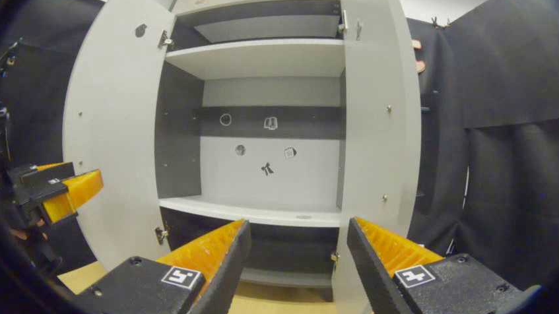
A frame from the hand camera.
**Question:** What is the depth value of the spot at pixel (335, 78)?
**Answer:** 27 in.

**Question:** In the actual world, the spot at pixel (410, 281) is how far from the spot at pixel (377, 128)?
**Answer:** 8 in.

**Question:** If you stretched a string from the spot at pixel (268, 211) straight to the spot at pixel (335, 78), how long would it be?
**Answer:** 22 in.

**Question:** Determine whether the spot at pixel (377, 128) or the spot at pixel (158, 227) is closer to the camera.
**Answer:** The spot at pixel (377, 128).

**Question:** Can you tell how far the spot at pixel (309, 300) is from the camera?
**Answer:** 22 in.

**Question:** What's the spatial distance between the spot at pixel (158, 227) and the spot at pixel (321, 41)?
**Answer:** 27 in.

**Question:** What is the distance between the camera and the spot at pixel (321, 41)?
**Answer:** 16 in.

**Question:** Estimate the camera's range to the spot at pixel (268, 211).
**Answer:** 23 in.

